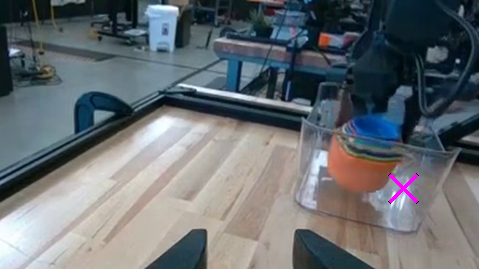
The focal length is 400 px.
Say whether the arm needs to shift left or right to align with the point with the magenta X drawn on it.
right
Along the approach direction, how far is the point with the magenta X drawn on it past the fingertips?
31.4 cm
